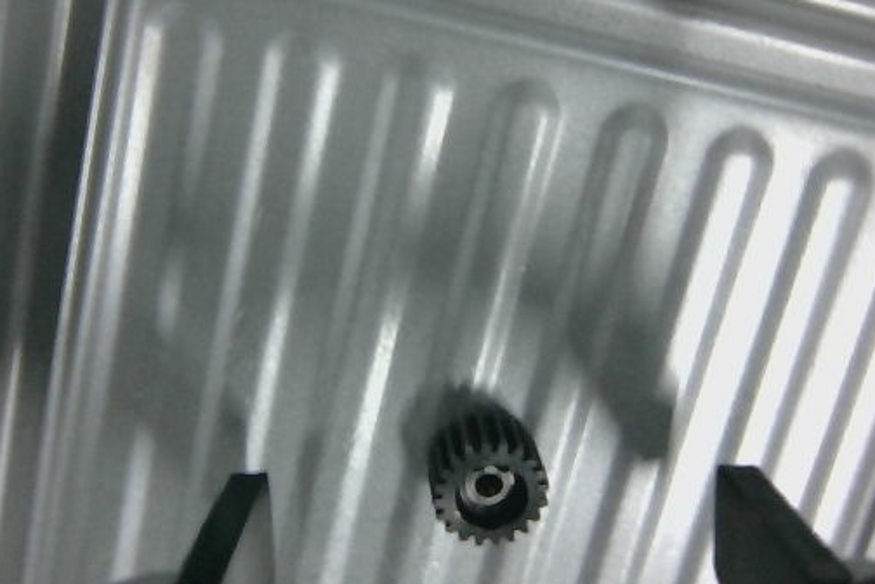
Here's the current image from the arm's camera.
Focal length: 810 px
Let's figure out how wide the small black gear is.

It's about 0.8 inches across.

What's the z-distance of the small black gear from the camera?

I'd say 5.9 inches.

Say how far the small black gear at x=488, y=482 is from the ribbed metal tray at x=339, y=143.

The distance is about 2.7 inches.

